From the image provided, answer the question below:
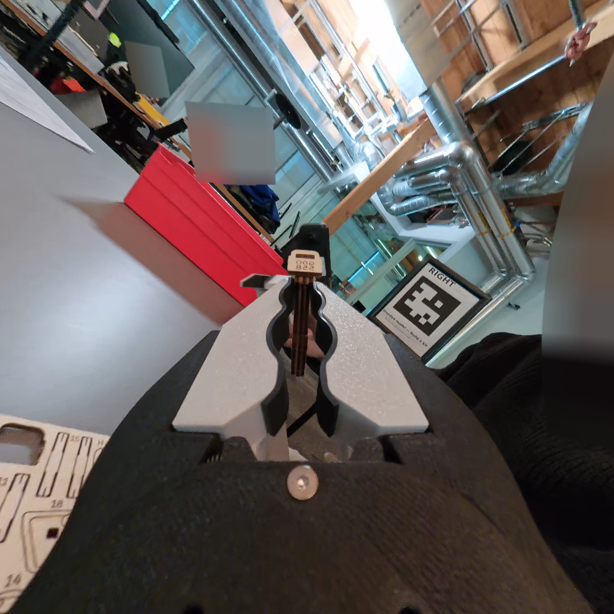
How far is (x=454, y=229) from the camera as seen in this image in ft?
11.384

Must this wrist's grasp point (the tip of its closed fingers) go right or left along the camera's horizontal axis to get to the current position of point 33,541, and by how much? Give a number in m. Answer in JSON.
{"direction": "left", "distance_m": 0.091}

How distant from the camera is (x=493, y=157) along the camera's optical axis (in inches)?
116.56

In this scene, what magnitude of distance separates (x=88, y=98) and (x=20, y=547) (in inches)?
134.65

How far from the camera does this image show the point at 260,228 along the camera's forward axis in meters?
1.660

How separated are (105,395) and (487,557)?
0.181 m

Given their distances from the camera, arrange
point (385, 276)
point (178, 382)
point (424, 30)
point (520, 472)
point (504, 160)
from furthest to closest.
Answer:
1. point (385, 276)
2. point (504, 160)
3. point (424, 30)
4. point (520, 472)
5. point (178, 382)

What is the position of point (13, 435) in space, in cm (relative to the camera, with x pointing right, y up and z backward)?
(-12.0, -5.3, -10.5)

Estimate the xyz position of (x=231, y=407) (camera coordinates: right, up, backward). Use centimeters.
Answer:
(-2.0, -2.7, -6.8)

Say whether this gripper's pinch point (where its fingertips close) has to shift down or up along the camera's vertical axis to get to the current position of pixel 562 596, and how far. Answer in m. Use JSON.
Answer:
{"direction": "down", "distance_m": 0.060}

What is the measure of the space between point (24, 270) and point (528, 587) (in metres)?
0.261

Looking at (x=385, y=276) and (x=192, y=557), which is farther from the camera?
(x=385, y=276)

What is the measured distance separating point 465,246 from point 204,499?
3647 millimetres

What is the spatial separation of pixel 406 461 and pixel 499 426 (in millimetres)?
314

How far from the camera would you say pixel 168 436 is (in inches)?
2.43

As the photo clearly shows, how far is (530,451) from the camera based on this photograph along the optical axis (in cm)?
24.5

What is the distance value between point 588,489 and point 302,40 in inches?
208.88

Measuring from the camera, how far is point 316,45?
13.220 ft

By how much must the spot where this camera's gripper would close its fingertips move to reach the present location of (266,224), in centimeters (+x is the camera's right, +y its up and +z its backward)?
(-27.3, 53.7, -157.1)

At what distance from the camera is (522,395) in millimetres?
294

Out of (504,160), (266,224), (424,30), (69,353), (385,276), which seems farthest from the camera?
(385,276)

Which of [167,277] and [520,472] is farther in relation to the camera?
[167,277]

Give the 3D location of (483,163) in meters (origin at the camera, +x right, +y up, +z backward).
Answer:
(1.515, 1.235, -2.213)

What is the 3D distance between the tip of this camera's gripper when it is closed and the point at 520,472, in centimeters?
27.4

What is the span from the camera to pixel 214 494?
0.048m

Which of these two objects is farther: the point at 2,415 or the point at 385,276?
the point at 385,276

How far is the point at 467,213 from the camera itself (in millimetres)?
2679
